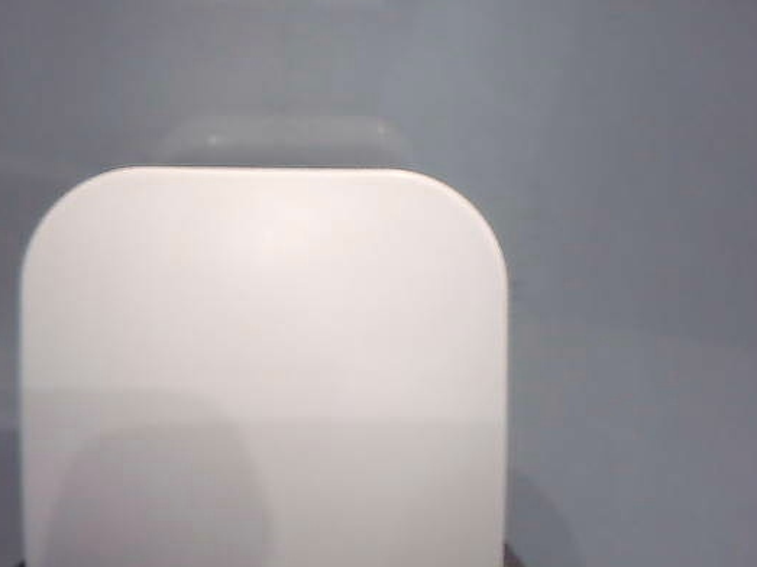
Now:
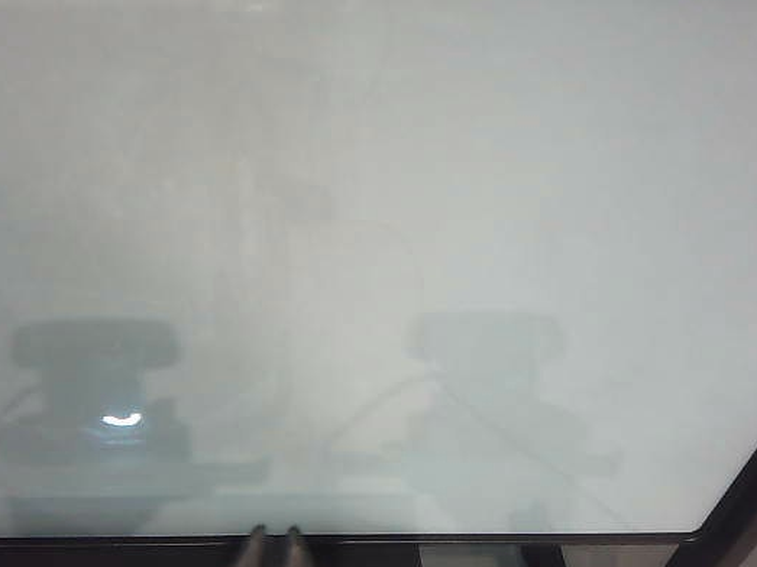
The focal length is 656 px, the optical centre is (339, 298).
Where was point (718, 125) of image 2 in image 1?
out of view
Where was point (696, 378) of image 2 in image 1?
out of view
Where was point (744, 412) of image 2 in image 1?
out of view
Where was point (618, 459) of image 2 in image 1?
out of view
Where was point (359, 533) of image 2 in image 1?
out of view
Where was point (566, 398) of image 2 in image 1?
out of view
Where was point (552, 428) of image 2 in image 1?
out of view
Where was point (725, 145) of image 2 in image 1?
out of view
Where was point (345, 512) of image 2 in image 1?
out of view
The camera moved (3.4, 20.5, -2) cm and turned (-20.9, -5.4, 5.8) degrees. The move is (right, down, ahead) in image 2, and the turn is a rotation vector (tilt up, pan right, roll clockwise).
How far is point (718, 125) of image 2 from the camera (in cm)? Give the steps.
Same point in image 1: out of view, so can't triangulate
Depth ~ 29.2 cm
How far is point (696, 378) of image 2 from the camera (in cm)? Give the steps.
Same point in image 1: out of view, so can't triangulate
Depth ~ 40.8 cm
